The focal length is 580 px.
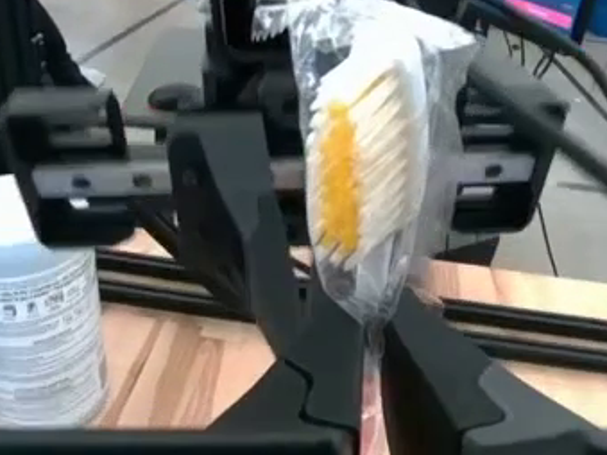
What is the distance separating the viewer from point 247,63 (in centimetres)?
19.4

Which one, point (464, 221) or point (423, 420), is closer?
point (423, 420)

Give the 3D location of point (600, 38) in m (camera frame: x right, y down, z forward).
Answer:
(2.931, -1.862, 5.600)

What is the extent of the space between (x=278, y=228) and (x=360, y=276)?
2.34 inches

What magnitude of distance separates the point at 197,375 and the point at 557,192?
278.0 centimetres

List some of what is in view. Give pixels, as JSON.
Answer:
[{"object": "wrapped toothbrush", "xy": [364, 172]}]

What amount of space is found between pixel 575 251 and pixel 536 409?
2.713 meters

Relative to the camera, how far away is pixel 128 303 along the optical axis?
2.245ft

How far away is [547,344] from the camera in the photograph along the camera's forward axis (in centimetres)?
67.1

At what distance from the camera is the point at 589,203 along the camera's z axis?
2895 millimetres

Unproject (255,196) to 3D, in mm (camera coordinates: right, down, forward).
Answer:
(-13, -9, 162)

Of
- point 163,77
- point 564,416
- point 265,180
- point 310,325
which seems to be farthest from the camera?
point 163,77

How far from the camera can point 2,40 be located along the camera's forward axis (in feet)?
1.729

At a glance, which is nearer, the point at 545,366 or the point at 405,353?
the point at 405,353

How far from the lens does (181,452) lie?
35 mm

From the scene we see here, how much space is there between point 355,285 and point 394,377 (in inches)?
0.86

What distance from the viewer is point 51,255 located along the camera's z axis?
433 mm

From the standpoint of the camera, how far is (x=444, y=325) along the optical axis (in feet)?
0.285
